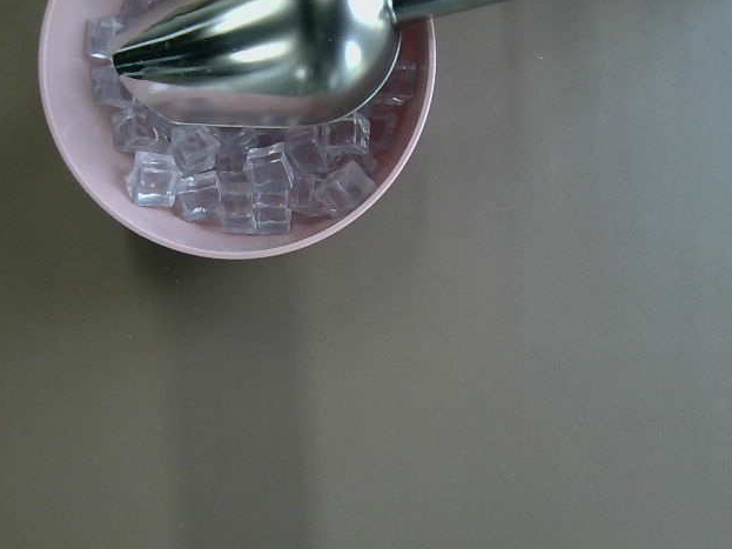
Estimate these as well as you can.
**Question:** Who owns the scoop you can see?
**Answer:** I can't tell who owns the scoop from this photo.

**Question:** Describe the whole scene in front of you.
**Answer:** A round pink container filled with clear, ice-like cubes sits near the upper left, with a shiny metal scoop over the cubes. The container is on a plain grey-brown surface, and the rest of that surface is empty.

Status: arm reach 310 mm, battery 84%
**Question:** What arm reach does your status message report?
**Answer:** 310 mm

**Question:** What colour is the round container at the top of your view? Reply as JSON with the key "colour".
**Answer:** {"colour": "pink"}

**Question:** From where this photo was taken, how far away is point column 522, row 274? (Unit: mm) Roughly is fine.
**Answer:** 364 millimetres

